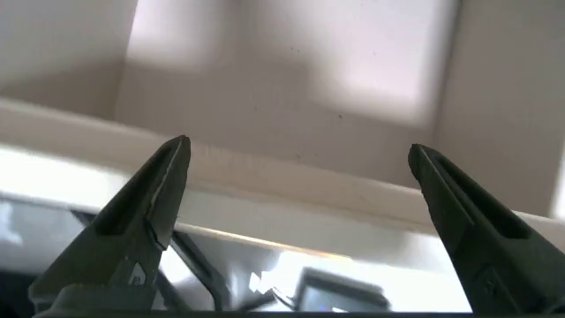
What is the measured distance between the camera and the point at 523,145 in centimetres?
19.7

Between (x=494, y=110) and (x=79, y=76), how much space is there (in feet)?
1.067

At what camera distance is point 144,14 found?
0.920 feet

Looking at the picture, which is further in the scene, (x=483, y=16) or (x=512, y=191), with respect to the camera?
(x=483, y=16)

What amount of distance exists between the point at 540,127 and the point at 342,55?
0.176 m

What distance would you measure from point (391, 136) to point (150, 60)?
25.6 centimetres

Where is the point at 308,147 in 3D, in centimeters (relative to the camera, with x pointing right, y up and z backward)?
(2.8, 1.0, -29.9)

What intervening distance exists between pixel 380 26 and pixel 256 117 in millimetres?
161

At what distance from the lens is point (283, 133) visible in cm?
29.7

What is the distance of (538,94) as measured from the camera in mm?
198

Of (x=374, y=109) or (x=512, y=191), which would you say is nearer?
(x=512, y=191)

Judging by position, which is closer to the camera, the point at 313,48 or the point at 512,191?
the point at 512,191

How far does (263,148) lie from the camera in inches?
11.64

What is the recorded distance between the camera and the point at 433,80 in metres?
0.304

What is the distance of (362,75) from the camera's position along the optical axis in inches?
11.86

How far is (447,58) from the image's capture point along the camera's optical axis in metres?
0.298

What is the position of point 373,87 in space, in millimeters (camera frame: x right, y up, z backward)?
(97, 74, -302)

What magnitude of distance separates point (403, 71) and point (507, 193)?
15.9 cm

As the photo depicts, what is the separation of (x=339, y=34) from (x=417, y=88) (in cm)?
10.0

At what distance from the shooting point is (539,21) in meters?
0.207

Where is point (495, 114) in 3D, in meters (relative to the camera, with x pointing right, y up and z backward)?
(0.170, 0.034, -0.228)
